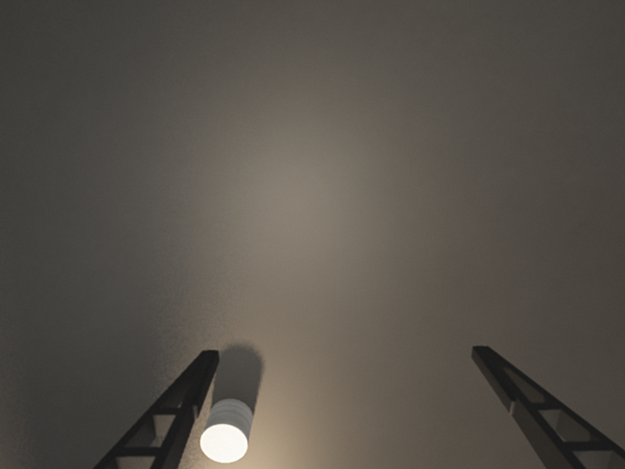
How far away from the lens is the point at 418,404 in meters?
0.250

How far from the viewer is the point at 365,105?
19.9cm

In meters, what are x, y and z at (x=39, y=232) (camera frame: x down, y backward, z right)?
(-0.001, -0.217, -0.160)

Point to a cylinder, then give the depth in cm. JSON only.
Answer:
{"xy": [227, 430], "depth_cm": 22.7}

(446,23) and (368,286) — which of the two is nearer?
(446,23)

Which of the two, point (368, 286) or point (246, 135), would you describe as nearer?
point (246, 135)

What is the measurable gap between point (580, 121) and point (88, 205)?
10.84 inches

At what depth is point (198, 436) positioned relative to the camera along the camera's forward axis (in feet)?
0.842

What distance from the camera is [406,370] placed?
0.797ft

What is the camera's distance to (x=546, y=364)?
24.2 cm

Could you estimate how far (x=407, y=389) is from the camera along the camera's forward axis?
0.810 feet

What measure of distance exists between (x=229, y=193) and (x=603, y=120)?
20.6 cm

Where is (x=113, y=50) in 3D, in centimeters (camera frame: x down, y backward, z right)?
(-9.5, -19.1, -10.2)

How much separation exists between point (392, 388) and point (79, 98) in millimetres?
252

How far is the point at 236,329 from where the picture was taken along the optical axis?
0.234m

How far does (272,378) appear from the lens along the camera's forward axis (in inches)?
9.61

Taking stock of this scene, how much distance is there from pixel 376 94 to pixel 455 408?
0.679ft
